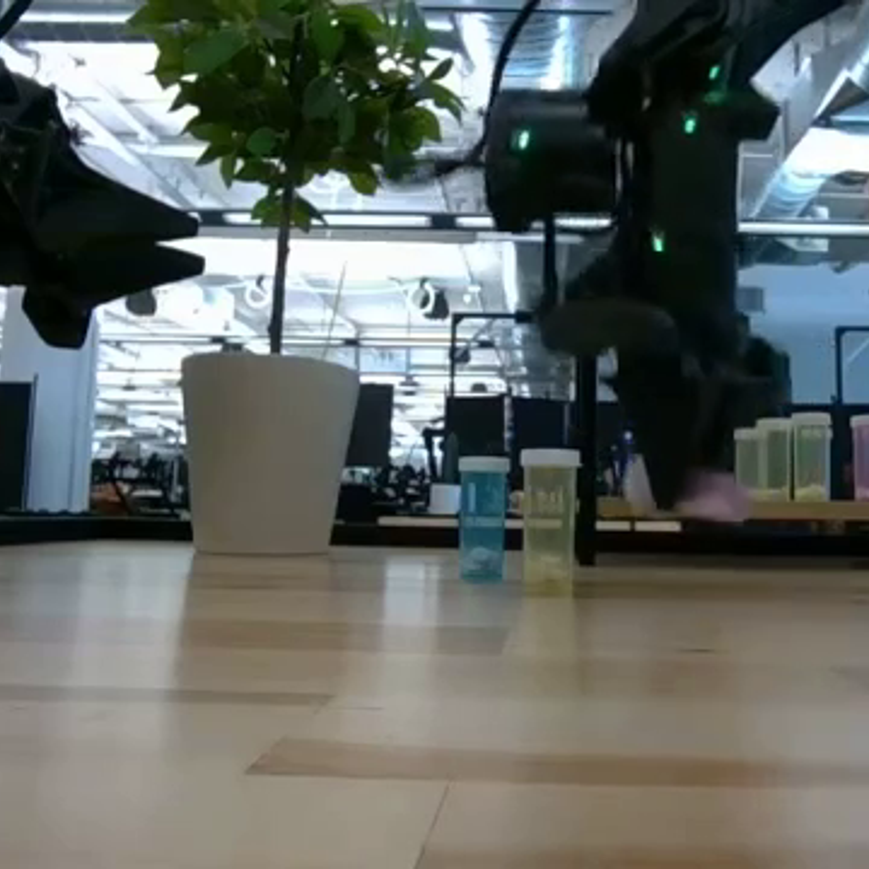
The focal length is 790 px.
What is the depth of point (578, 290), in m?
0.418
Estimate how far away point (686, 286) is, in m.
0.390
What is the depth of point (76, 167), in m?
0.402
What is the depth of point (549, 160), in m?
0.399
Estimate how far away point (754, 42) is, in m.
0.407
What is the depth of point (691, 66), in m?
0.395
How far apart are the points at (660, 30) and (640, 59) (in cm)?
1.5
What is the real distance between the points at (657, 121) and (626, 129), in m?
0.027
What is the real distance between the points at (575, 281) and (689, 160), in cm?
8.3
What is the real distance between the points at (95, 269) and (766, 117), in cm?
37.5
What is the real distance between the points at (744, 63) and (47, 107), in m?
0.383
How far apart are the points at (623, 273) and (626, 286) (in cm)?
1.5
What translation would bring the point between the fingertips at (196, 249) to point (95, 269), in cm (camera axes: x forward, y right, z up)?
0.1, -5.8, -1.1
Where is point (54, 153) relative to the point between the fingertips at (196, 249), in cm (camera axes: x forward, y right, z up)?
-5.6, -4.6, 3.5
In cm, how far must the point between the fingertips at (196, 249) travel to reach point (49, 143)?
8.4
